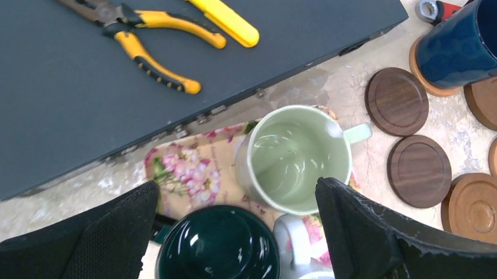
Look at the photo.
- Which thirds line could the navy cup reach without crossing the centre of the frame: left or right?
= right
- Which vertical edge of the frame is the closest one to the navy cup, right or left?
= right
